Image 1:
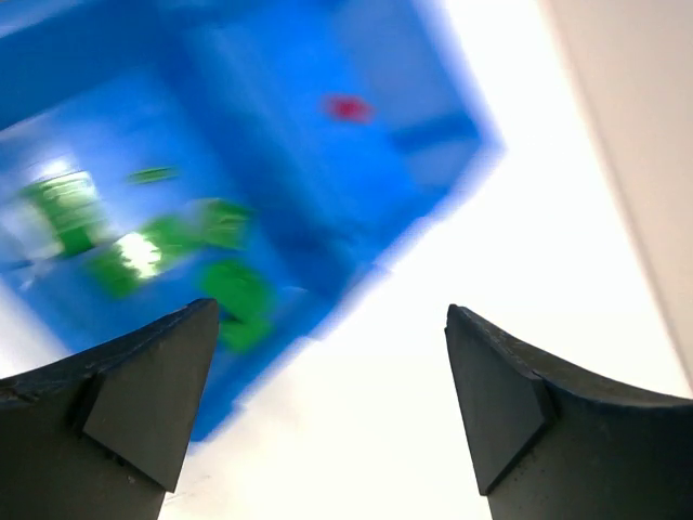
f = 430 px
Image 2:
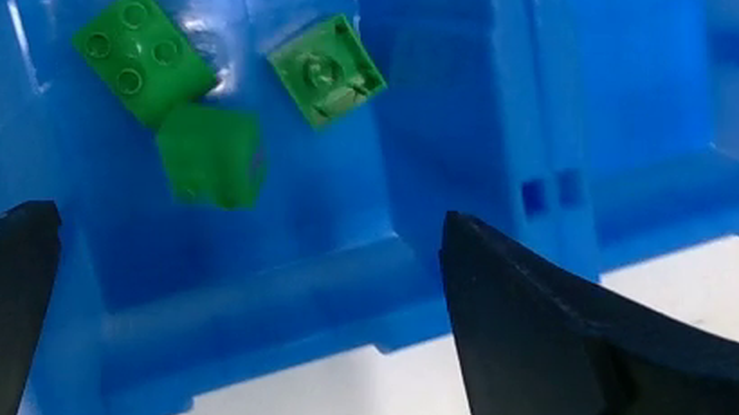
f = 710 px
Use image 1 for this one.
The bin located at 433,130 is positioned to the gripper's right.
